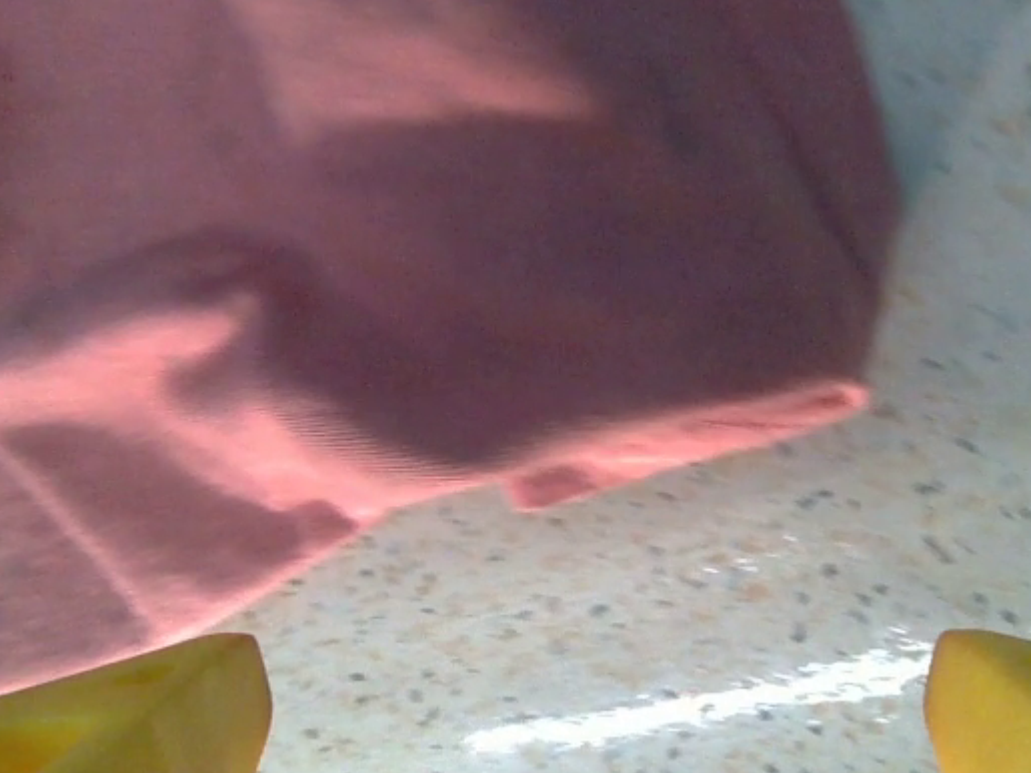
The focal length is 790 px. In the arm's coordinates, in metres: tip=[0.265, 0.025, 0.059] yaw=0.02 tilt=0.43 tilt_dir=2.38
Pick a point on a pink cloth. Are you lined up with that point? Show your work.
Pink cloth: at (355, 205)
Spot straight below the gripper: (679, 537)
Gap right in the picture ≈ -0.048 m
Gap up in the picture ≈ 0.057 m
Picture right, in the arm's axes = (cos(yaw), sin(yaw)) = (cos(0.02), sin(0.02)) = (1.000, 0.020)
Picture up, in the arm's axes = (-sin(yaw), cos(yaw)) = (-0.020, 1.000)
Move = gap right * picture right + gap up * picture up = -0.048 * (1.000, 0.020) + 0.057 * (-0.020, 1.000) = (-0.049, 0.056) m
Target = tip + move = (0.265, 0.025) + (-0.049, 0.056) = (0.216, 0.081) m
Length of the move = sqrt((-0.049)^2 + 0.056^2) = 0.074 m
Lined up (within 0.02 m)? 0.074 >= 0.02, so no
